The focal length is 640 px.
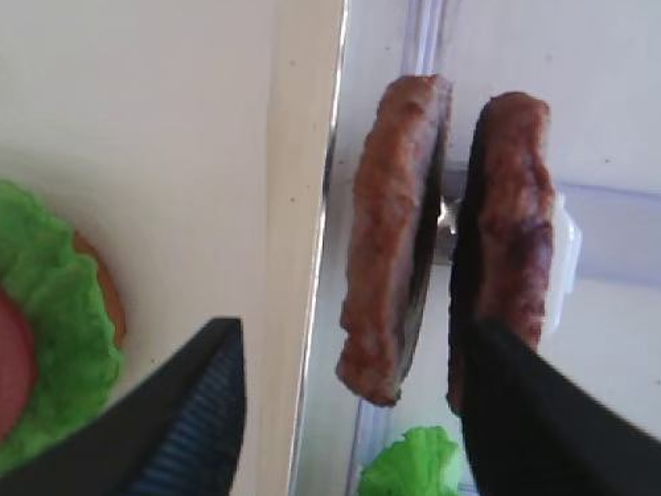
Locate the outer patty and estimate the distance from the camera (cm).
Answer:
(509, 236), 13.6 cm

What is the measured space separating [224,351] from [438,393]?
16.3 cm

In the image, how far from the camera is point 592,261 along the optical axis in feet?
0.751

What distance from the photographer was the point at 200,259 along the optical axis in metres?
0.248

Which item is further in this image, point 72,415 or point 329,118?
point 72,415

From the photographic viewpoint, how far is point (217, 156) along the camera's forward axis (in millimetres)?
236

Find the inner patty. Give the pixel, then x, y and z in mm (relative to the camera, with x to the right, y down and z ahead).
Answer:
[391,241], at (14, -1, 143)

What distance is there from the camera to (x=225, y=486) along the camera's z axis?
111mm

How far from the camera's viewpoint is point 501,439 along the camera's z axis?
0.320ft

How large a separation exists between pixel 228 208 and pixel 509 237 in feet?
0.428

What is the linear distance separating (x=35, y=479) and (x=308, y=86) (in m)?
0.177

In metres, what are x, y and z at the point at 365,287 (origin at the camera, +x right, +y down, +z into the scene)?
(0.008, 0.009, 0.148)

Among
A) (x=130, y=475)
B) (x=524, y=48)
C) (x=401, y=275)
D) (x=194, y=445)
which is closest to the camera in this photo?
(x=130, y=475)

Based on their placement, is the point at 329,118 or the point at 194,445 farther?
the point at 329,118

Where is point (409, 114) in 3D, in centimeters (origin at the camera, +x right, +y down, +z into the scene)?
(1.9, -3.2, 15.3)

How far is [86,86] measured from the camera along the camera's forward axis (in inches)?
9.25

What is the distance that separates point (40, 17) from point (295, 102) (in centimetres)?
9.4

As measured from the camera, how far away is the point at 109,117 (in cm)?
23.7

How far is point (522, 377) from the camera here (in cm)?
9.3
